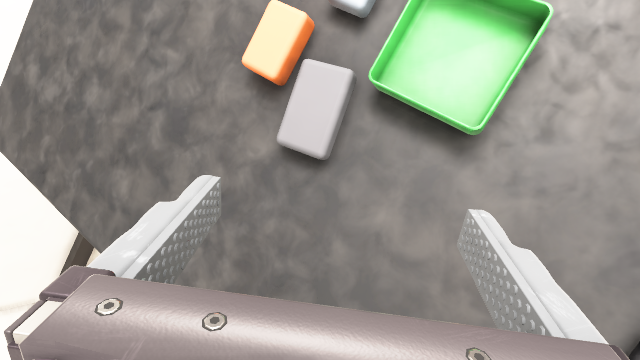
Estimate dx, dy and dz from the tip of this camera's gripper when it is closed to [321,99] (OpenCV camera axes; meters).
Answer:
(-0.008, -0.108, 0.249)

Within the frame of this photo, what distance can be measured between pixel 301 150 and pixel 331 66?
0.103 meters

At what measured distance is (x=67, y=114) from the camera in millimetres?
628

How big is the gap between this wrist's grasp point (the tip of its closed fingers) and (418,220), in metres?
0.248

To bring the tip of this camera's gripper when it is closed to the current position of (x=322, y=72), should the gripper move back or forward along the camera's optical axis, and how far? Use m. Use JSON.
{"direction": "forward", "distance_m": 0.250}

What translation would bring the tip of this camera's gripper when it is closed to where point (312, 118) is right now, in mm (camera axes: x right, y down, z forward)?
(-18, -87, 252)

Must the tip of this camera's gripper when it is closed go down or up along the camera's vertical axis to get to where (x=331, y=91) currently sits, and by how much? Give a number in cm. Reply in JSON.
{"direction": "up", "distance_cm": 11.6}

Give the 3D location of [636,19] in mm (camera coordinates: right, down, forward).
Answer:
(289, -147, 323)

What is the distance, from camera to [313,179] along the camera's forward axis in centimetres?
43.9

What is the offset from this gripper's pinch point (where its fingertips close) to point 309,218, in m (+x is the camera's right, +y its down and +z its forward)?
(-0.022, 0.033, 0.276)

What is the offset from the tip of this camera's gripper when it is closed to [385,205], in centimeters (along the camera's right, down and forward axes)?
(6.5, 1.5, 24.0)

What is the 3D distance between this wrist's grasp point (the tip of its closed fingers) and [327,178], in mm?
270

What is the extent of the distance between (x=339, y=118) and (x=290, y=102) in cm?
6.5

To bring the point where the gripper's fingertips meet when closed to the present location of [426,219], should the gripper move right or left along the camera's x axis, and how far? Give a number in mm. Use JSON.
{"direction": "right", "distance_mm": 107}

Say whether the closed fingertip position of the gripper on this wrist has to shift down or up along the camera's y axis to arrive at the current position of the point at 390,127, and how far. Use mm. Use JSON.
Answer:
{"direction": "up", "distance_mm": 75}

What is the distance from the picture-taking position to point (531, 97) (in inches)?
13.87

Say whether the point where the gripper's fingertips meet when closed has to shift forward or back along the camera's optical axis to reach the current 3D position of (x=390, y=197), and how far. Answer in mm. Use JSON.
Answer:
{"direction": "forward", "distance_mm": 238}

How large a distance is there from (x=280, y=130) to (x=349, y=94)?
0.307 ft

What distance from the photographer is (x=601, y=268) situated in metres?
0.324

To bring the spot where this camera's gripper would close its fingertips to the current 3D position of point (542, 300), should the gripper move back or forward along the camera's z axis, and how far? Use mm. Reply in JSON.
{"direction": "back", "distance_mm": 60}
